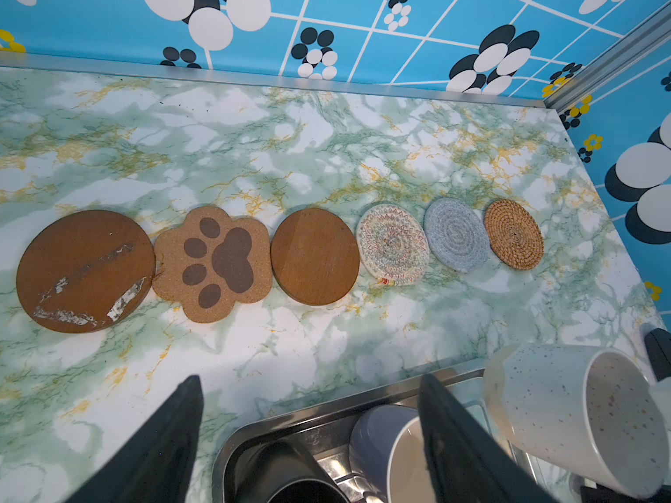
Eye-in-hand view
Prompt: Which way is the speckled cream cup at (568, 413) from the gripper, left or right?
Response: To bring the tool in line with the speckled cream cup at (568, 413), nudge it right.

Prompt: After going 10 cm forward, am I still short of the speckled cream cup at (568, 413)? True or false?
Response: false

